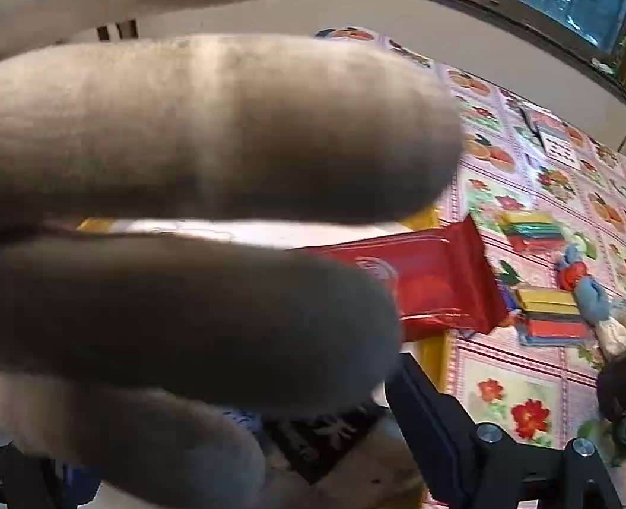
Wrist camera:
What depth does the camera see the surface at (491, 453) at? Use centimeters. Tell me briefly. Measured from the camera, the surface at (491, 453) is 6.6 cm away.
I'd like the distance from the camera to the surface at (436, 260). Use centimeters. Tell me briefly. Seen from the camera, the surface at (436, 260) lies at a depth of 21.2 cm.
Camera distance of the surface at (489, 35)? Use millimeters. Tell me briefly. Along the camera's viewing axis, the surface at (489, 35) is 1054 mm out.
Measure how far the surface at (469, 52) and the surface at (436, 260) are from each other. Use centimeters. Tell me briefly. The distance from the surface at (469, 52) to the surface at (436, 260) is 129.1 cm.
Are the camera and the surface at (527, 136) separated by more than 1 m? nope
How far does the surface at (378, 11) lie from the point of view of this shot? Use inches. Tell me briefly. The surface at (378, 11) has a depth from the camera of 43.4 in.
